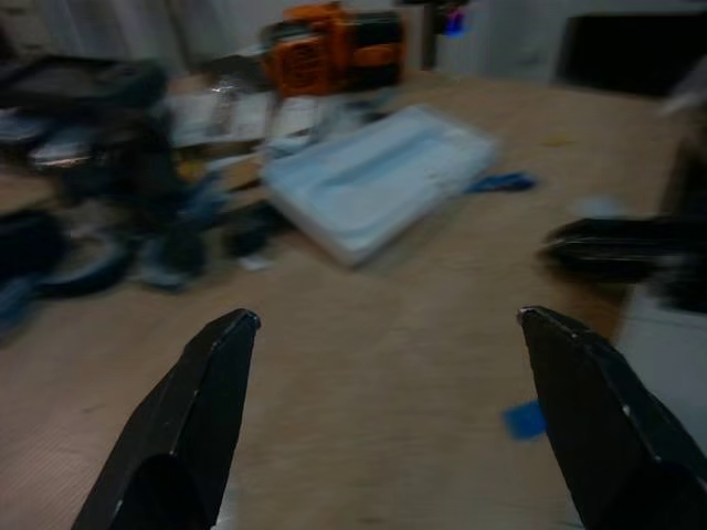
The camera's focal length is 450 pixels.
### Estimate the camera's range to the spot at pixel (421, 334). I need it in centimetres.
27.0 cm

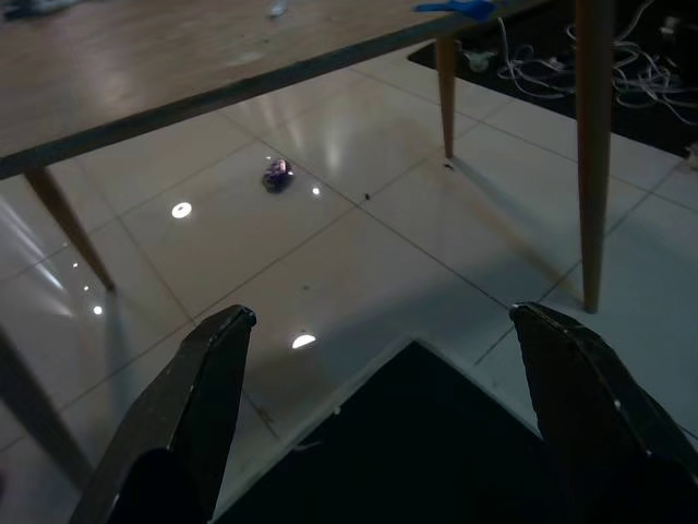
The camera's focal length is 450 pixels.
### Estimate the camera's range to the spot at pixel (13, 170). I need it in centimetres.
36.5 cm

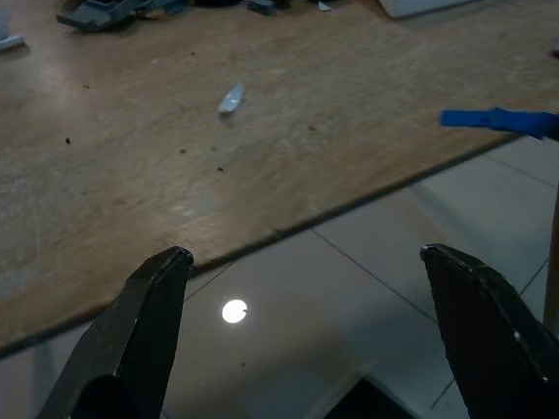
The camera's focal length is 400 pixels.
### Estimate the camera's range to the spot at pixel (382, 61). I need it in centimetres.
31.1 cm

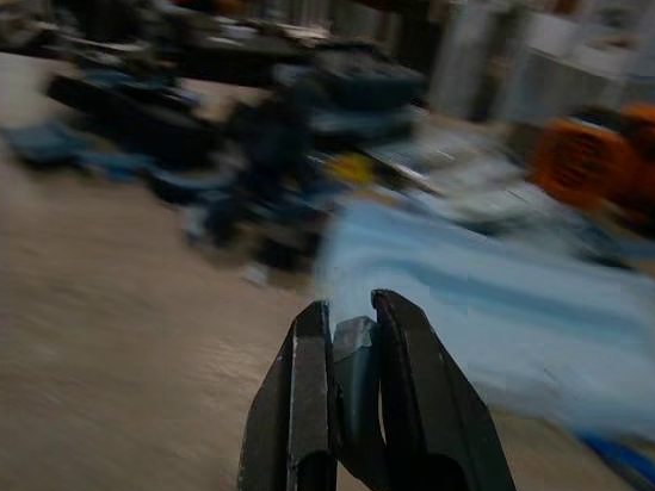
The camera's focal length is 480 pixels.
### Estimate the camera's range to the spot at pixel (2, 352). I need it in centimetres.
21.6 cm

